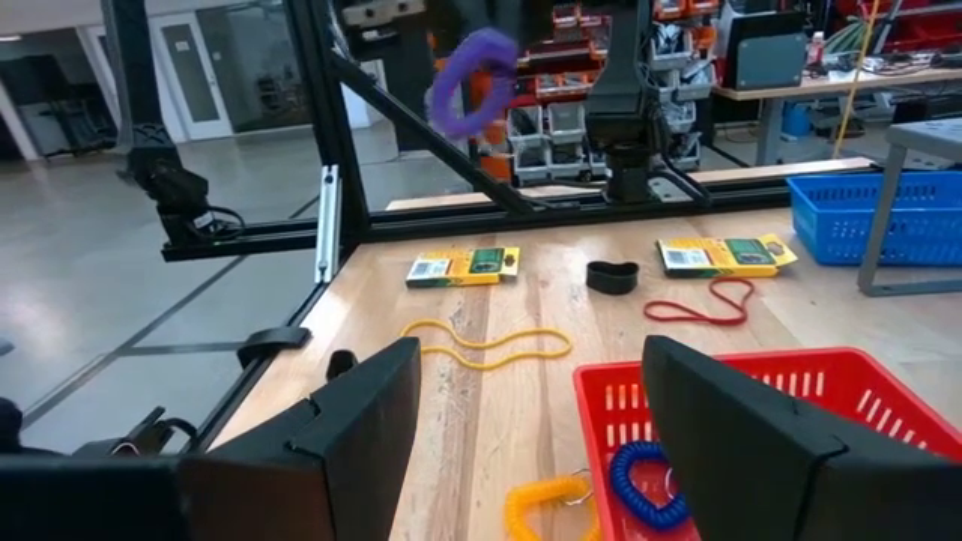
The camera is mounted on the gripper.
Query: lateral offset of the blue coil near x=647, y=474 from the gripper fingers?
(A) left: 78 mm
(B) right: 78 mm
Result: B
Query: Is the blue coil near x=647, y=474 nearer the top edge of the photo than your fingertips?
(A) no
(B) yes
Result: A
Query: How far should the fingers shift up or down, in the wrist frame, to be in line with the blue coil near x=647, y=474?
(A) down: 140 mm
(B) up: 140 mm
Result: A
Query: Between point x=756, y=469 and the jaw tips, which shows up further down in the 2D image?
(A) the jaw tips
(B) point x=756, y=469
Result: B
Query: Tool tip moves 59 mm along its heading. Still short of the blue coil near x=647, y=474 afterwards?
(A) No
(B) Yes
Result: B
